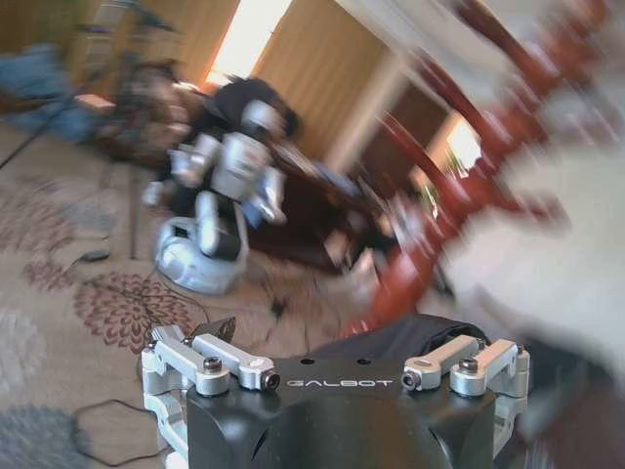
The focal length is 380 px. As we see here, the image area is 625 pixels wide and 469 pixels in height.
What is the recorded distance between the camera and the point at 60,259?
1859 mm

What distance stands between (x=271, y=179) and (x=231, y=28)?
2.550 metres

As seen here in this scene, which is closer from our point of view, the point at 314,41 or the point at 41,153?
the point at 41,153

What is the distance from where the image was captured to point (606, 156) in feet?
10.326

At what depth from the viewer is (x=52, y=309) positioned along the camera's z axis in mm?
1596

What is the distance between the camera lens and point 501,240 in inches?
143.72

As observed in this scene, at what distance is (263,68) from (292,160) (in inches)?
80.83

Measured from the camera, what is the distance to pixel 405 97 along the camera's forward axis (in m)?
4.368

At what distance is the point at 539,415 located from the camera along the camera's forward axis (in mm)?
2583

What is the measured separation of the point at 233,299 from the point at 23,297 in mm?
1102

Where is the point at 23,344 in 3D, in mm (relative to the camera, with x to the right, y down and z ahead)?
(-1045, 395, 1402)

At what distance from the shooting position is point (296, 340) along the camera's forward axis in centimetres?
241.5

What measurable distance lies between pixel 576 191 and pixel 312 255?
236.0cm

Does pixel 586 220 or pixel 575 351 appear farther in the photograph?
pixel 586 220

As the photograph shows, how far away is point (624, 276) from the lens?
2824 mm

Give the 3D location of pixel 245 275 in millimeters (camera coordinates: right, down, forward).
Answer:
(-440, 269, 2743)

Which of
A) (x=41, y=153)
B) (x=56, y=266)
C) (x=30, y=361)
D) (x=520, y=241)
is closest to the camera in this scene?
(x=30, y=361)

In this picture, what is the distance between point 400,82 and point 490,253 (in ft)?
6.902

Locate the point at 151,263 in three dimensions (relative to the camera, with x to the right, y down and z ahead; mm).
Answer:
(-913, 152, 2247)

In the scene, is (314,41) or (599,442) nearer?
(599,442)

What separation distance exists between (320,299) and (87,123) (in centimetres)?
233.5

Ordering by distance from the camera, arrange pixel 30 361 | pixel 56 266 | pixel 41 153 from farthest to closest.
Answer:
pixel 41 153, pixel 56 266, pixel 30 361

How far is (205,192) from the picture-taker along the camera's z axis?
233.2cm
